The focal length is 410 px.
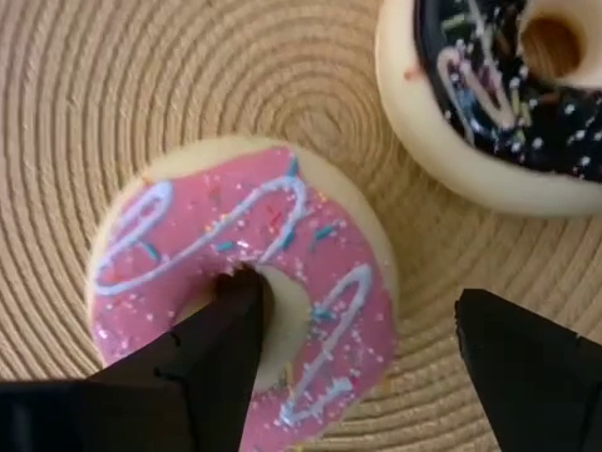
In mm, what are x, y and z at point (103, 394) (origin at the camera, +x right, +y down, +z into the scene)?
(-20, 17, 42)

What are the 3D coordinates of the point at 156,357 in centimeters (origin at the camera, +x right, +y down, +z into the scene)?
(-2.3, 2.1, 6.5)

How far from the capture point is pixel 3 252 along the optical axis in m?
0.137

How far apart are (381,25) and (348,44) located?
0.065 feet

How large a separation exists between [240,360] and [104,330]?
0.131 ft

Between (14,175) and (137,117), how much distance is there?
0.150 ft

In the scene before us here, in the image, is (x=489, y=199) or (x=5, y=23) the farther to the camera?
(x=5, y=23)

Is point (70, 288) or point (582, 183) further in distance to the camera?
point (70, 288)

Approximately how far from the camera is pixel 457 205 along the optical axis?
113 millimetres

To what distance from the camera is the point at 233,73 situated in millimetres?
121

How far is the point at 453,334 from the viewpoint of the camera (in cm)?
11.6

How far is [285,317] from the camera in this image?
0.096 meters

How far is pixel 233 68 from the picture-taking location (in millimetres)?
121

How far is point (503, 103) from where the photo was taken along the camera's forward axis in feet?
0.269

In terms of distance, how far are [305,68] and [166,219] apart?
2.27 inches

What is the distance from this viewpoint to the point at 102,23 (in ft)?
0.413

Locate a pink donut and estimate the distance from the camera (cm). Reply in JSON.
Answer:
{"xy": [247, 224], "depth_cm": 9.5}

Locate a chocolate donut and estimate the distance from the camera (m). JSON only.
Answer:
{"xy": [549, 93], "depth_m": 0.082}
